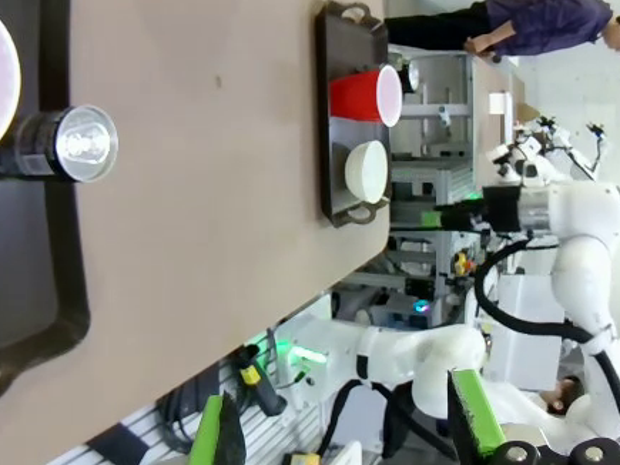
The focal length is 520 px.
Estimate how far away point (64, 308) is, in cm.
47.8
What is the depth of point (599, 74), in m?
4.637
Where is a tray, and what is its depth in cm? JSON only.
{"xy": [10, 231], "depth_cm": 41.6}
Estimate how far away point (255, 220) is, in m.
0.816
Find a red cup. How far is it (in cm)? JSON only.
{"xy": [368, 96], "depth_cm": 94.0}
